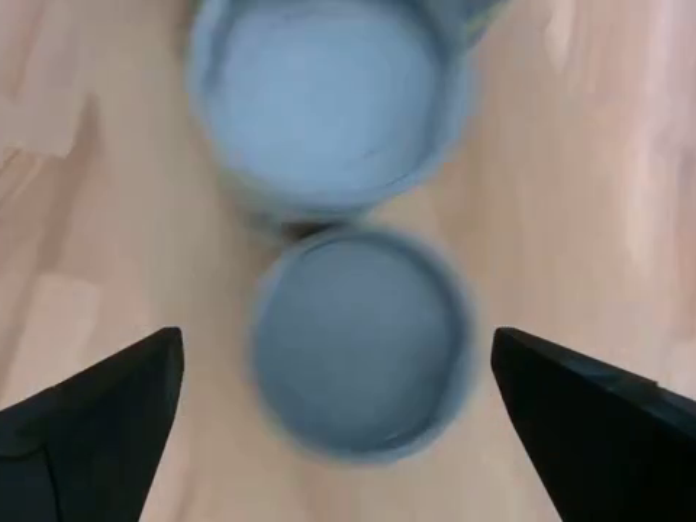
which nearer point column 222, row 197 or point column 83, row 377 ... Point column 83, row 377
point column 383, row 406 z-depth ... 19 centimeters
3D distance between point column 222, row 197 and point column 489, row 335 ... 22 centimeters
